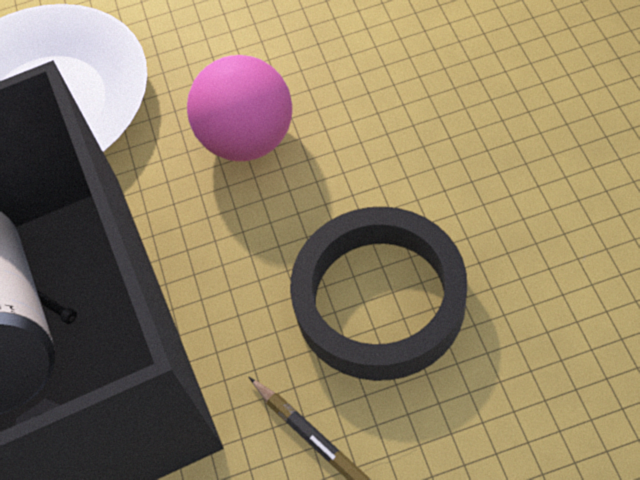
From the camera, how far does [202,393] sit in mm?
519

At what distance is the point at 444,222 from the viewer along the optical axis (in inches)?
21.96

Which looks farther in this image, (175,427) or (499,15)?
(499,15)

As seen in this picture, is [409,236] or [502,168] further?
[502,168]

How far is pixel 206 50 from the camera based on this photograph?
647mm

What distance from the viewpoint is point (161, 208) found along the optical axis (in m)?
0.584

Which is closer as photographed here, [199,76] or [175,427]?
[175,427]

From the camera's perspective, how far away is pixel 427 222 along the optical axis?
53.1 centimetres

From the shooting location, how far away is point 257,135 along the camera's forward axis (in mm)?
552

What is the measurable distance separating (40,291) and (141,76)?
161 mm

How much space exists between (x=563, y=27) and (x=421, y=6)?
0.328 feet

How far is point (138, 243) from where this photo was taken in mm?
531

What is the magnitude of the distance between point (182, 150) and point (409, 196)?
0.156 metres

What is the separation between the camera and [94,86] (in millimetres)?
635

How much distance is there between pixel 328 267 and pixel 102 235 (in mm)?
147

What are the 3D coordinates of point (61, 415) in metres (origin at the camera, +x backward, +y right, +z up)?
(-0.392, -0.112, -0.076)

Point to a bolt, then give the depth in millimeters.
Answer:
(58, 309), 544 millimeters

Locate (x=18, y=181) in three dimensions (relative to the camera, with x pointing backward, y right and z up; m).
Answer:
(-0.552, -0.183, 0.036)
